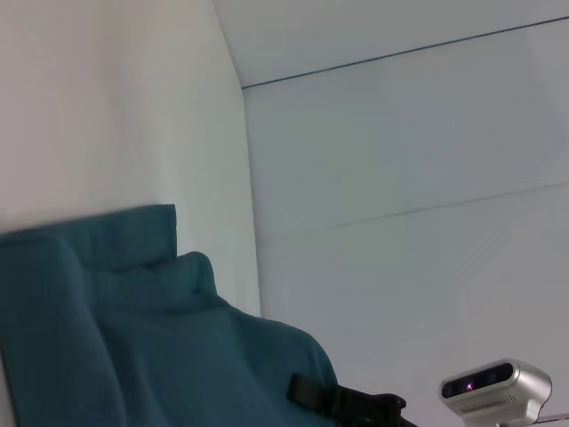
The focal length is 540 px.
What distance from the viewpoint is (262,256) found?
983mm

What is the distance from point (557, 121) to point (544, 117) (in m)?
0.023

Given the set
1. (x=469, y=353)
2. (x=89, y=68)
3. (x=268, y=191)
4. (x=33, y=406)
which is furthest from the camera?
(x=268, y=191)

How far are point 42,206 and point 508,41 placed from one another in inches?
41.77

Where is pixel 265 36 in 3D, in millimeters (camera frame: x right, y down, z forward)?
(-26, -354, 1063)

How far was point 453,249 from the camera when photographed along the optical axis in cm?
91.4

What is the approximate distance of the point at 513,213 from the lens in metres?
0.925

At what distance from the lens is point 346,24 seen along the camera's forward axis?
1059mm

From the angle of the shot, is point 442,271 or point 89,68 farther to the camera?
point 442,271

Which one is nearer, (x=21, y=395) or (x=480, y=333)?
(x=21, y=395)

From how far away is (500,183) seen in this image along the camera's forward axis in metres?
0.956

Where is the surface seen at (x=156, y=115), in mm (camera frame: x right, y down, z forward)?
(-118, -99, 526)

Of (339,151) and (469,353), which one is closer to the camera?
(469,353)

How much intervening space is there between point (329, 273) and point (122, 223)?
0.594 m

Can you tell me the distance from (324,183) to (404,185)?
0.486ft

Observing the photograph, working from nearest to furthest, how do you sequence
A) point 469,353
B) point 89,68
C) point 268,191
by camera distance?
point 89,68, point 469,353, point 268,191

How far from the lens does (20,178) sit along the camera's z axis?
27.4cm

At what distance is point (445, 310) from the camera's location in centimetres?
86.5

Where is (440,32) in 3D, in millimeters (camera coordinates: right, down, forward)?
(326, -372, 1101)

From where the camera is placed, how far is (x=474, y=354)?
2.702ft

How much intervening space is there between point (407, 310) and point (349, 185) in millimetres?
263

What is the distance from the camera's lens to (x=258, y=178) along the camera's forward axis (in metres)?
1.069

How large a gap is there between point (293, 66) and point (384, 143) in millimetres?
261
